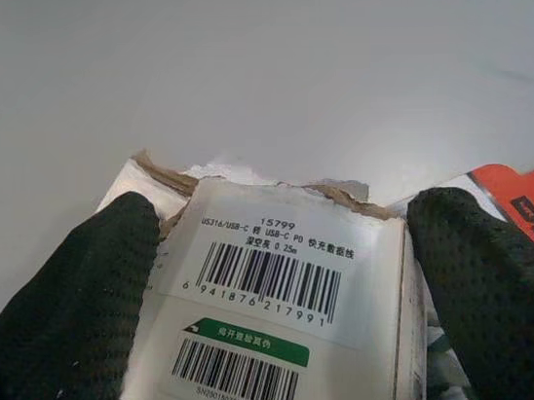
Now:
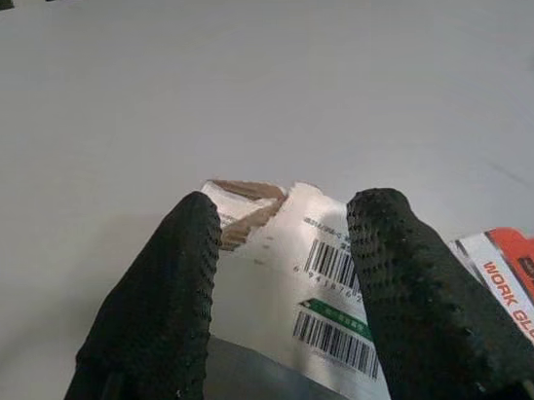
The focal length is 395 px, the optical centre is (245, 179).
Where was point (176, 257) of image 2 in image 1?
on the gripper
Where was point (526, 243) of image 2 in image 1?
[520, 180]
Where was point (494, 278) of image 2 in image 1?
hidden
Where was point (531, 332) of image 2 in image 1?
hidden
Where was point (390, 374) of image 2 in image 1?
on the gripper
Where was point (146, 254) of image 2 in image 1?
on the gripper
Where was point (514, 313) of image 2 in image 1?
hidden
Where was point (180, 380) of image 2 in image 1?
on the gripper
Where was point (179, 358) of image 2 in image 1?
on the gripper
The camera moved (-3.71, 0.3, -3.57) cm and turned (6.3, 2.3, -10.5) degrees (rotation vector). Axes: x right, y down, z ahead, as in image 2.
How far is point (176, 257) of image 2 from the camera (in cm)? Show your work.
In image 1: it moves with the camera, so can't triangulate
Depth by eye ≈ 7.2 cm
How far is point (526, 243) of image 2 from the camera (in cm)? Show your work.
In image 1: (520, 180)
Lens distortion: too large to triangulate
Depth by eye ≈ 16.8 cm
